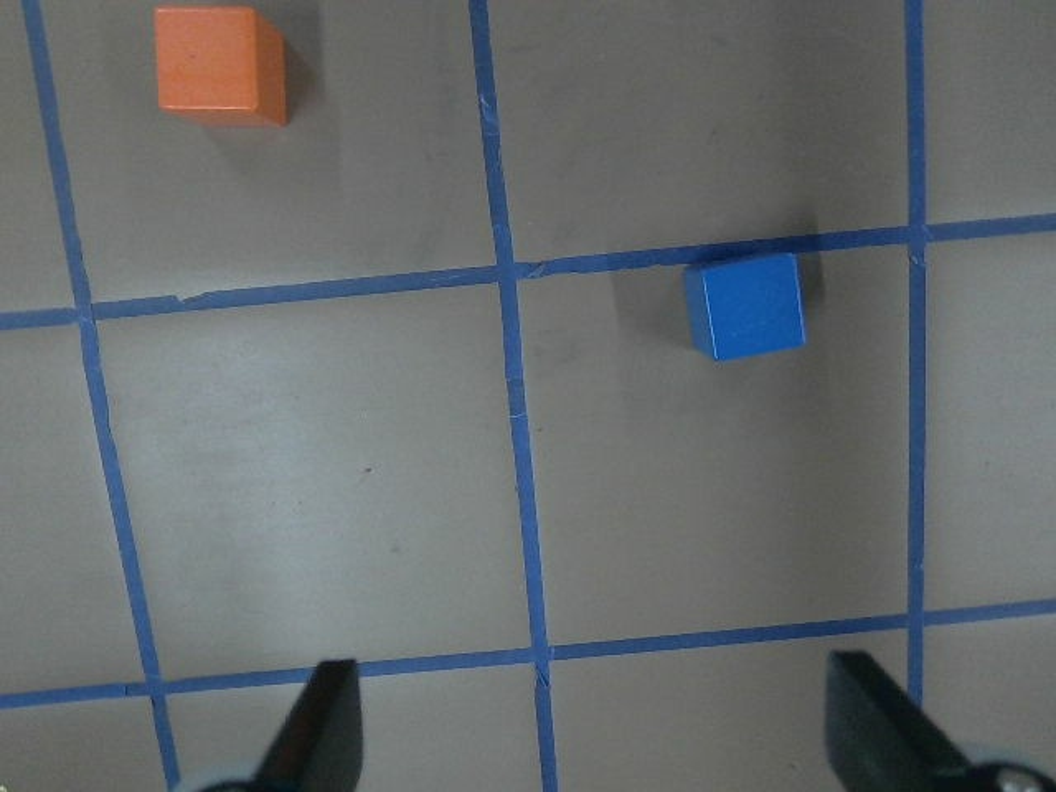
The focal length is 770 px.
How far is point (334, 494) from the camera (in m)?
0.466
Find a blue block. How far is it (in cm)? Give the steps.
Location: (746, 304)
Edge pixels: (739, 261), (752, 356)
Size in pixels = sqrt((752 - 739)^2 + (356 - 261)^2) = 96 px
Actual size: about 5.0 cm
Depth = focal length * actual size / size in pixels = 770 * 5.0 / 96 = 40.1 cm
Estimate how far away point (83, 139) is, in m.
0.427
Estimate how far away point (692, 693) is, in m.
0.493
